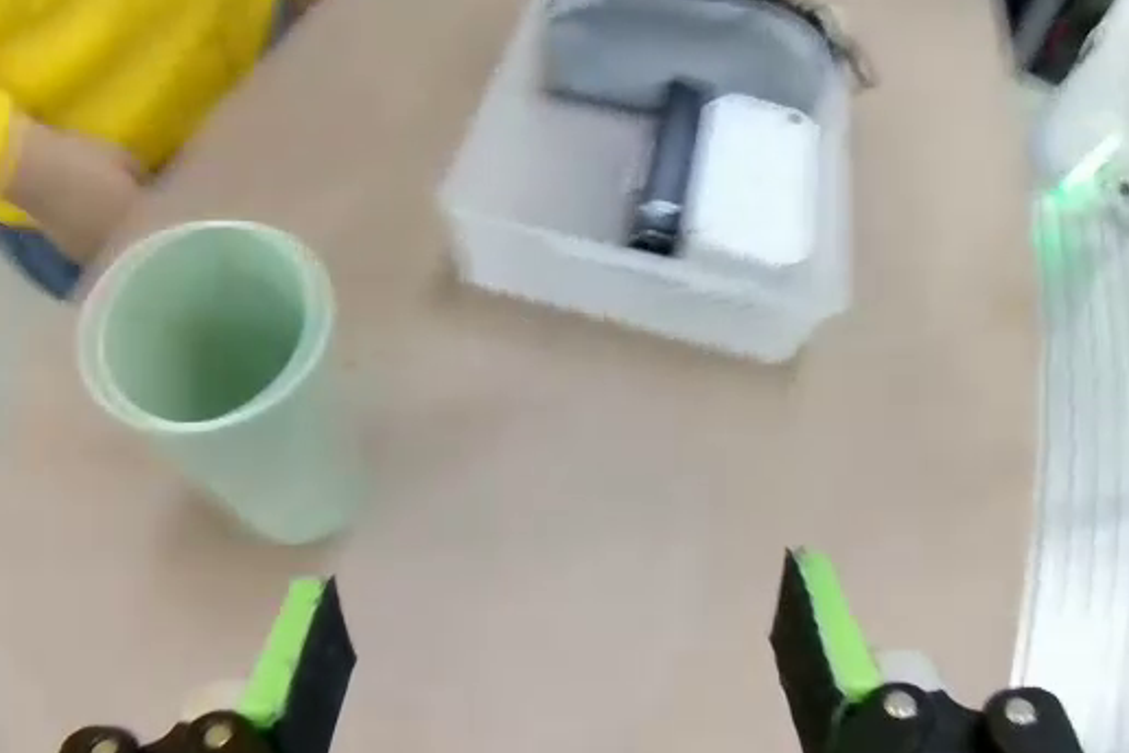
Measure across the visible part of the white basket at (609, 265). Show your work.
Real size ≈ 23.2 cm
Edge pixels: (484, 98), (851, 195)
Apparent size = sqrt((851 - 484)^2 + (195 - 98)^2) = 380 px
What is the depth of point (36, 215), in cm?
52.1
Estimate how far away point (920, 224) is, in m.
0.512
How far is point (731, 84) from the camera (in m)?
0.506
